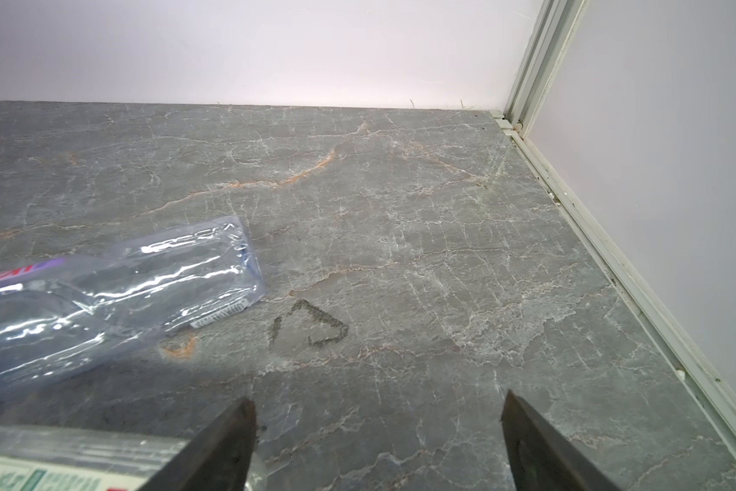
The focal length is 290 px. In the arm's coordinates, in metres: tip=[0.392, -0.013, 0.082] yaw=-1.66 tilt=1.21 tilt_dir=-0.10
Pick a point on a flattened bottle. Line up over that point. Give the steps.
Flattened bottle: pixel (109, 295)
Where the gripper would land: (370, 456)
Error right in the image ≈ -0.129 m
Error up in the image ≈ 0.055 m
Image right, in the arm's axes = (cos(yaw), sin(yaw)) = (cos(-1.66), sin(-1.66)) = (-0.089, -0.996)
Image up, in the arm's axes = (-sin(yaw), cos(yaw)) = (0.996, -0.089)
Move = error right * image right + error up * image up = -0.129 * (-0.089, -0.996) + 0.055 * (0.996, -0.089) = (0.066, 0.124) m
New position = tip + move = (0.392, -0.013) + (0.066, 0.124) = (0.458, 0.111) m
Distance to move = sqrt(0.066^2 + 0.124^2) = 0.140 m
Lined up before the move (within 0.02 m)? 0.140 >= 0.02, so no
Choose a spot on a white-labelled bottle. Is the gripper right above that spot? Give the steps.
White-labelled bottle: pixel (50, 484)
Where the gripper would land: (370, 456)
Error right in the image ≈ -0.096 m
Error up in the image ≈ -0.016 m
Image right, in the arm's axes = (cos(yaw), sin(yaw)) = (cos(-1.66), sin(-1.66)) = (-0.089, -0.996)
Image up, in the arm's axes = (-sin(yaw), cos(yaw)) = (0.996, -0.089)
Move = error right * image right + error up * image up = -0.096 * (-0.089, -0.996) + (-0.016) * (0.996, -0.089) = (-0.007, 0.097) m
New position = tip + move = (0.392, -0.013) + (-0.007, 0.097) = (0.385, 0.084) m
Distance to move = sqrt((-0.007)^2 + 0.097^2) = 0.097 m
Lined up (within 0.02 m)? 0.097 >= 0.02, so no
